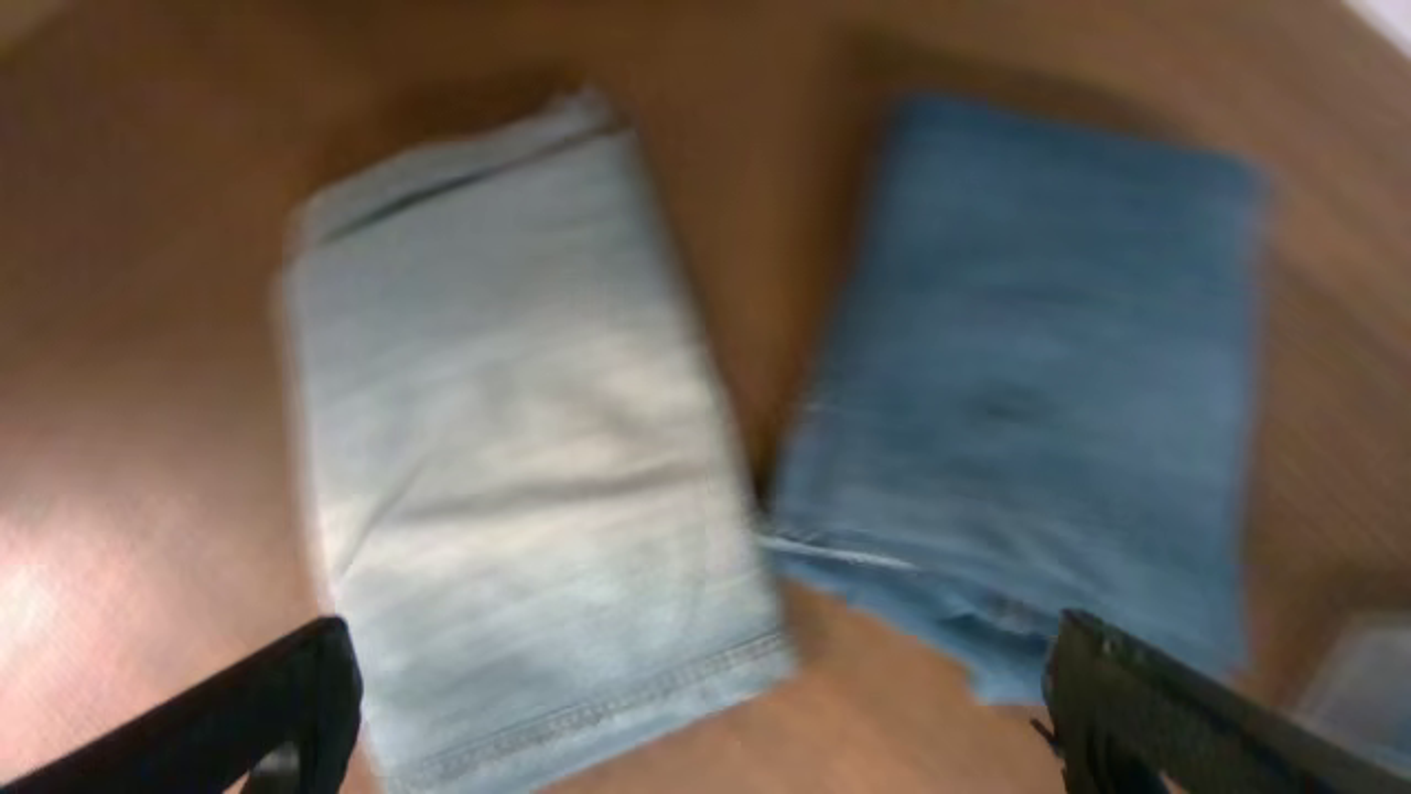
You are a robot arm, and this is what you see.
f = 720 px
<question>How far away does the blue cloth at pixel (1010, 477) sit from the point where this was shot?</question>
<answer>approximately 27.2 cm</answer>
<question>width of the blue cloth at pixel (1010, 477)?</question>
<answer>approximately 18.5 cm</answer>
